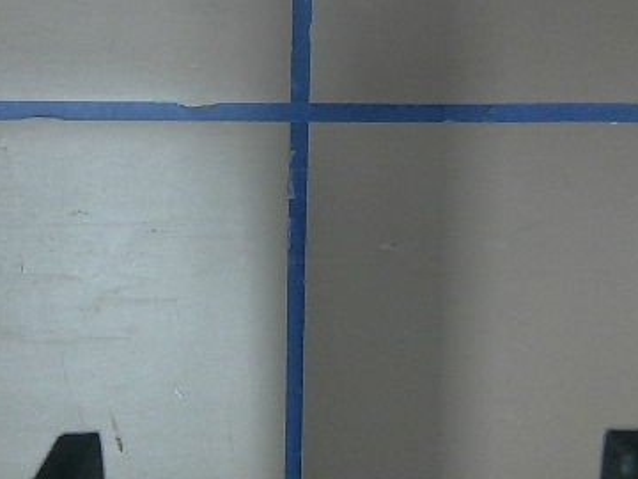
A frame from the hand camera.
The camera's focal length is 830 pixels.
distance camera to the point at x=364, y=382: 47.7 cm
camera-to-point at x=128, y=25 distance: 41.7 cm
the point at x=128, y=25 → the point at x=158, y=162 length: 7.1 cm
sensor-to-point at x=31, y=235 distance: 44.2 cm
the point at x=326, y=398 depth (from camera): 47.8 cm
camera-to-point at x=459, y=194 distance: 45.2 cm
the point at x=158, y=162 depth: 43.6 cm
